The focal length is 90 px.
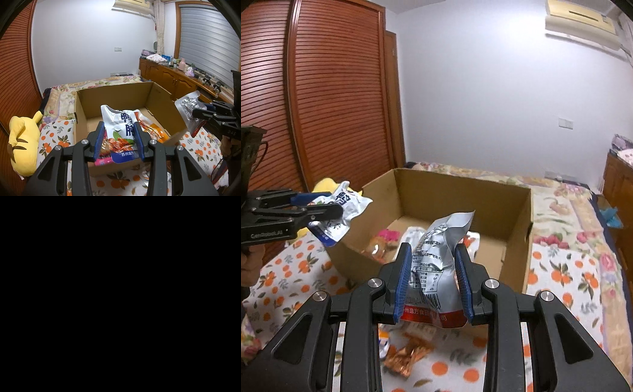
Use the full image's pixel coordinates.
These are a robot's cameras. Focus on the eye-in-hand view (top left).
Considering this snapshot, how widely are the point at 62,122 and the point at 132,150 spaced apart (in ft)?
1.048

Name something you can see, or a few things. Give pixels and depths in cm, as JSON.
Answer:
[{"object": "white snack pouch", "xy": [120, 128], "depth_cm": 11.4}, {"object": "cardboard box", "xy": [114, 96], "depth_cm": 33.7}]

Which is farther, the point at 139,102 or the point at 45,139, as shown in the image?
the point at 139,102

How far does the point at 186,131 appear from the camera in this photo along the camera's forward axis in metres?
0.215

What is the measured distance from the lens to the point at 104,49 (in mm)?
1734

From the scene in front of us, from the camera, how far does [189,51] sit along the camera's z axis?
123.5 cm

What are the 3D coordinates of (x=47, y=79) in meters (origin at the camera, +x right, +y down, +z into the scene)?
(-1.581, -0.460, 1.542)

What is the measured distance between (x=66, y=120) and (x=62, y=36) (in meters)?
1.826

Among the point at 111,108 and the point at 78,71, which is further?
the point at 78,71

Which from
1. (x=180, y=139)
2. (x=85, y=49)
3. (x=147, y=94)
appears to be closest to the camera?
(x=180, y=139)

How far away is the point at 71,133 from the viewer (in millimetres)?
274

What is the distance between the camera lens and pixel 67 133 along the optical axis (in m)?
0.272

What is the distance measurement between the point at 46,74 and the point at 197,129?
7.478 ft

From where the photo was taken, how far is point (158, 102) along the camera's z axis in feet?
1.137

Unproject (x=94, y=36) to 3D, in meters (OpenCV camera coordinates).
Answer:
(-0.503, -1.270, 1.497)

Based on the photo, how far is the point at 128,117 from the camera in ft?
0.413

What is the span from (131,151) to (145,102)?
328mm

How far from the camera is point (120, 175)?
0.178m
